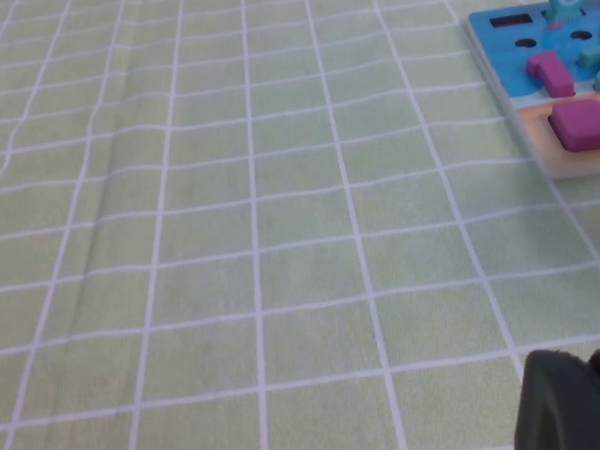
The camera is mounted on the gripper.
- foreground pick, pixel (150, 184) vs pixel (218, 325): Pixel (218, 325)
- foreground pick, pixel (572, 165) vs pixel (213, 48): Pixel (572, 165)
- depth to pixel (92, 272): 33 cm
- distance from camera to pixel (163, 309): 31 cm
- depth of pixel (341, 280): 31 cm
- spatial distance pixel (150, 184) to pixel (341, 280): 13 cm
